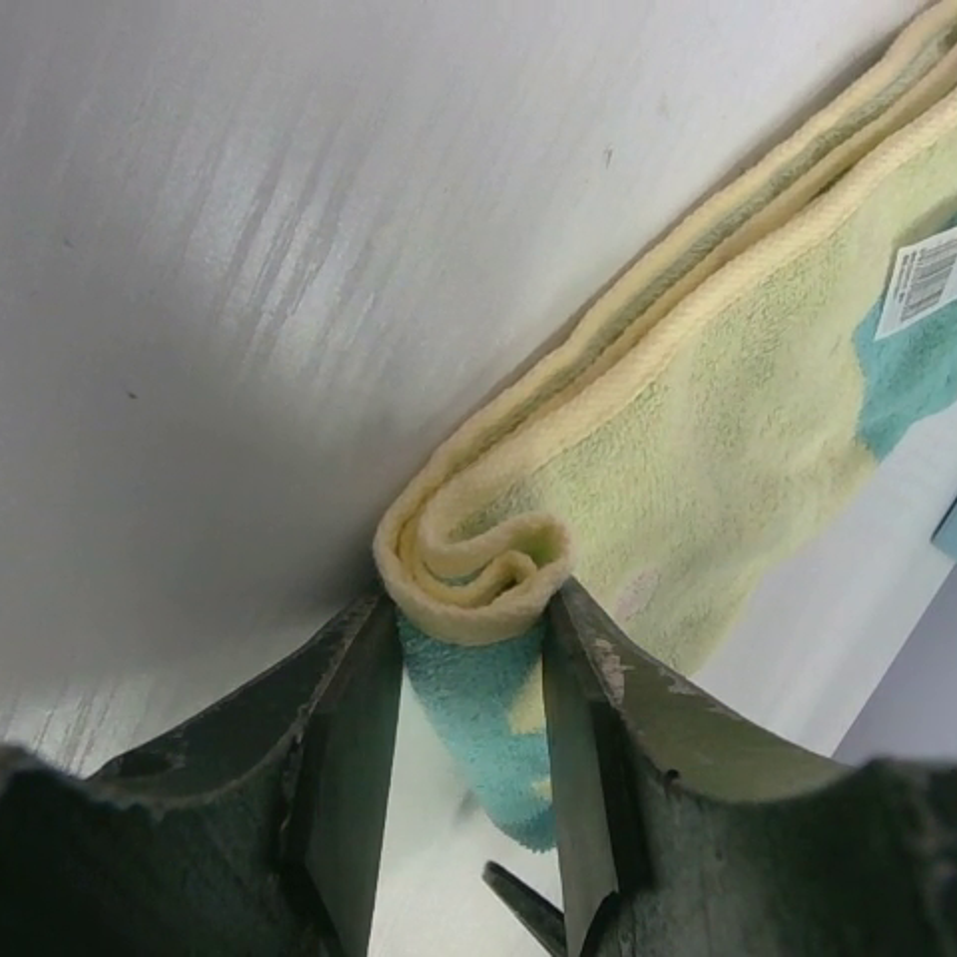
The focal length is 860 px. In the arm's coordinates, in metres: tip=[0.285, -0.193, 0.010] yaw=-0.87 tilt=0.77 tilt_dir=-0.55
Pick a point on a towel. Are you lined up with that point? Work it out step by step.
Towel: pixel (686, 437)
Where the gripper would land if lowered straight down: (462, 588)
Offset right in the image ≈ 0.059 m
Offset up in the image ≈ 0.005 m
Image right, in the arm's axes = (cos(yaw), sin(yaw)) = (cos(-0.87), sin(-0.87)) = (0.645, -0.764)
Image up, in the arm's axes = (-sin(yaw), cos(yaw)) = (0.764, 0.645)
Move = offset right · image right + offset up · image up = 0.059 · (0.645, -0.764) + 0.005 · (0.764, 0.645) = (0.042, -0.042) m
Goal = tip + move = (0.285, -0.193) + (0.042, -0.042) = (0.327, -0.235) m
Length of the move = √(0.042² + (-0.042)²) = 0.059 m
Lined up (within 0.02 m)? 0.059 ≥ 0.02, so no
